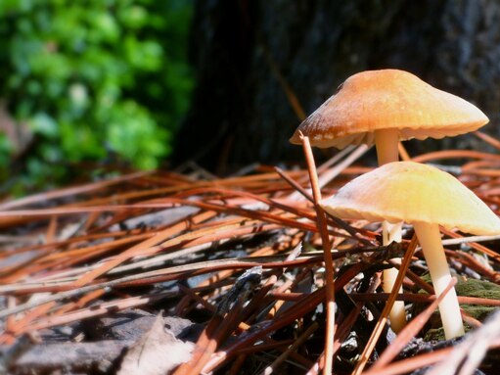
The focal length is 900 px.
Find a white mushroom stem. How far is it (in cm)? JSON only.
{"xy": [390, 229], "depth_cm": 20.7}
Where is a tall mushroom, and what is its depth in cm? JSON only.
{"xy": [387, 125], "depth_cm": 18.4}
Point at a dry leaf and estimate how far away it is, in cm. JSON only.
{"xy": [152, 360], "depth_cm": 17.6}
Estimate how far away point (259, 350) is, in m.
0.187
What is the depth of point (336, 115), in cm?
19.0
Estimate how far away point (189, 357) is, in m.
0.181
